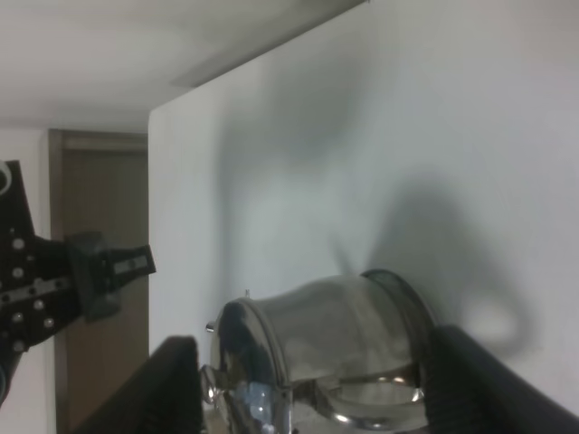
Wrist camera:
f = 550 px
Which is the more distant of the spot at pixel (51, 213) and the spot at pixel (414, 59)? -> The more distant is the spot at pixel (51, 213).
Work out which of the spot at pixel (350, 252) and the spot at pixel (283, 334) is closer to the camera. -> The spot at pixel (283, 334) is nearer.
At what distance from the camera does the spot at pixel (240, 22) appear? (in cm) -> I'd estimate 41.8 cm.
